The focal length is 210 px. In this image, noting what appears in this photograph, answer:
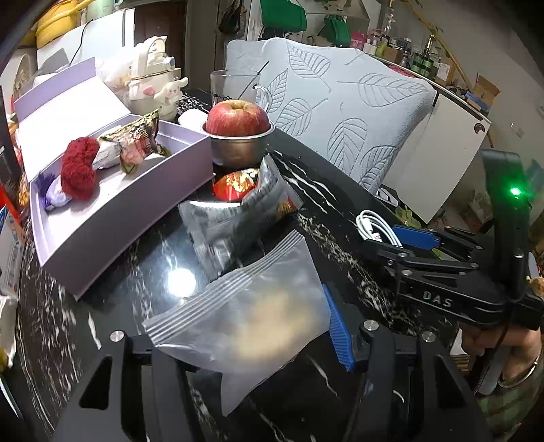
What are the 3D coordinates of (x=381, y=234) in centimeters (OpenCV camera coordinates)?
(12.3, 0.5, 20.9)

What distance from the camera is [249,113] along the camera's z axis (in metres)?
0.212

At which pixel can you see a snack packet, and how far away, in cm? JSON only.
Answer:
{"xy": [136, 143], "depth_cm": 20.3}

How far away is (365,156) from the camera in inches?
14.02

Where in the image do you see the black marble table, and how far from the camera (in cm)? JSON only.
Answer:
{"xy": [136, 272], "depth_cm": 15.9}

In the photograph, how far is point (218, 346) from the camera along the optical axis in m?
0.072

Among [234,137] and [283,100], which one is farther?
[283,100]

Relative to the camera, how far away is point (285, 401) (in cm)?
11.1

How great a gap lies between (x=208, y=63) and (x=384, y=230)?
339.9 cm

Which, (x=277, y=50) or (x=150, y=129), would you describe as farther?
(x=277, y=50)

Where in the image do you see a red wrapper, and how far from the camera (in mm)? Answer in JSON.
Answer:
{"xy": [235, 185], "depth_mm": 201}

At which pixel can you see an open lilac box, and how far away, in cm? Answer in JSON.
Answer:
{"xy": [112, 204], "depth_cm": 14.0}

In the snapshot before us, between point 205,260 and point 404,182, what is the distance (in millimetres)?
1580

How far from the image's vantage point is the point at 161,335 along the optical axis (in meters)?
0.062

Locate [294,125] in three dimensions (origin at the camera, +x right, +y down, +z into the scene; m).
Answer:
(0.055, -0.243, 0.442)

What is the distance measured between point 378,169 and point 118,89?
599mm

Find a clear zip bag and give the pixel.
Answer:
(252, 313)

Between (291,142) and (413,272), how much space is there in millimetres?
294

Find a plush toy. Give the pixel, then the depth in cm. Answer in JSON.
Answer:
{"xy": [153, 82], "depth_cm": 25.9}

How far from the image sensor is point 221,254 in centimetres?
16.4

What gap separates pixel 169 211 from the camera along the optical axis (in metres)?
0.209

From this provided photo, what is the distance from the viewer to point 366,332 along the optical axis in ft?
0.232

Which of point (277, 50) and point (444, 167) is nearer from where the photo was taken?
point (277, 50)
